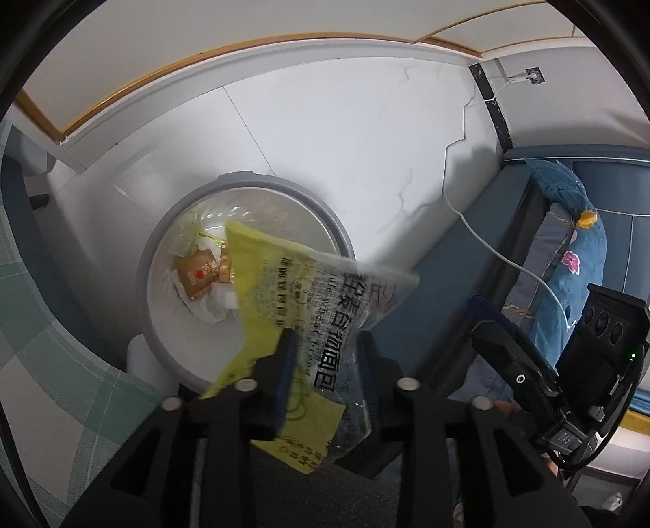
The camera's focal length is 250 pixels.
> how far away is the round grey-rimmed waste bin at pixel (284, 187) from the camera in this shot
I'd estimate 8.3 in.
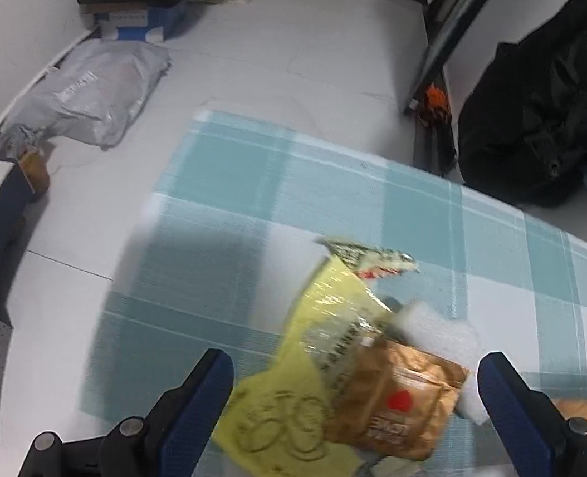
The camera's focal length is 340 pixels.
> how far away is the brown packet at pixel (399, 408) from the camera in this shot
I'd estimate 6.1 in.
